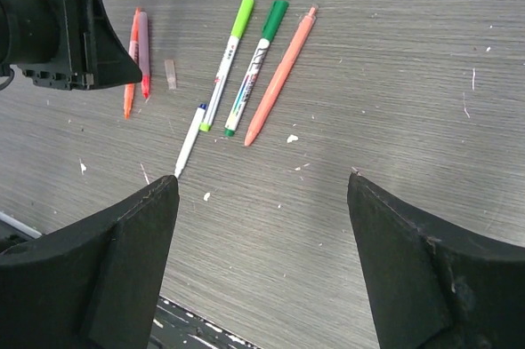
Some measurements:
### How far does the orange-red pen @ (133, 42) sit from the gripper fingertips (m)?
roughly 0.332 m

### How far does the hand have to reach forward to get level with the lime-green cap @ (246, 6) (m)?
roughly 0.241 m

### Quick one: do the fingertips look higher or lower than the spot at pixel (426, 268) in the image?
higher

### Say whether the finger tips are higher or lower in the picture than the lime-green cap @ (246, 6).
lower

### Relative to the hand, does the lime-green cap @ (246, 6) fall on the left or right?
left

